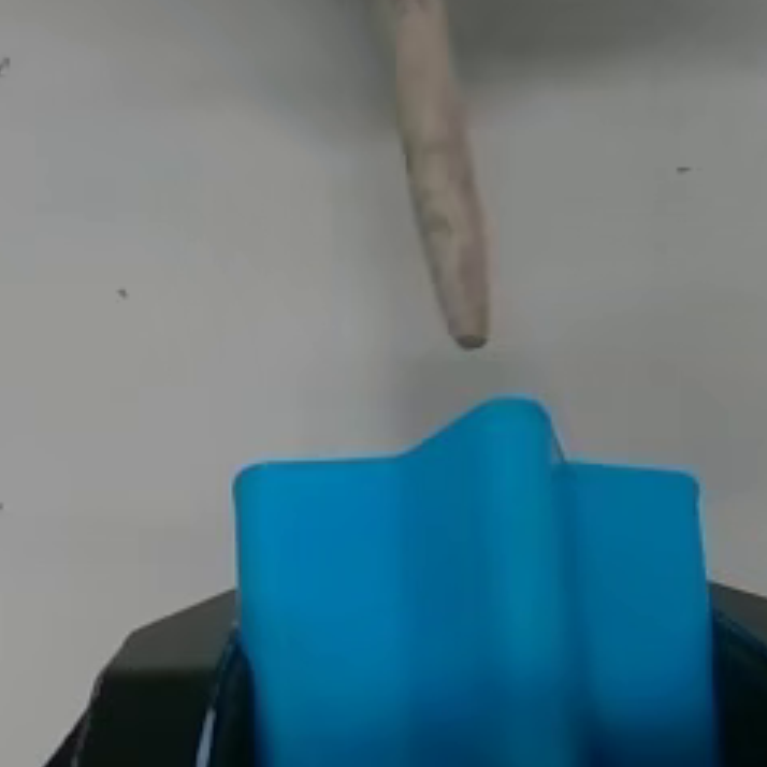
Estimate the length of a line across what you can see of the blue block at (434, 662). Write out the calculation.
Actual size: about 2.9 cm
Edge pixels: (257, 678), (709, 638)
Apparent size = sqrt((709 - 257)^2 + (678 - 638)^2) = 454 px
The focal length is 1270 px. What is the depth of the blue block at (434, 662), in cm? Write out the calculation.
Distance from the camera = focal length * actual size / apparent size = 1270 * 2.9 / 454 = 8.1 cm
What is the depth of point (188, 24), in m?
0.130
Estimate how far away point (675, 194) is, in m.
0.121
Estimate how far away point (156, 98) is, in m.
0.126
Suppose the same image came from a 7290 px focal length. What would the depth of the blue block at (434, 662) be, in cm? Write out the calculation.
Distance from the camera = focal length * actual size / apparent size = 7290 * 2.9 / 454 = 46.6 cm
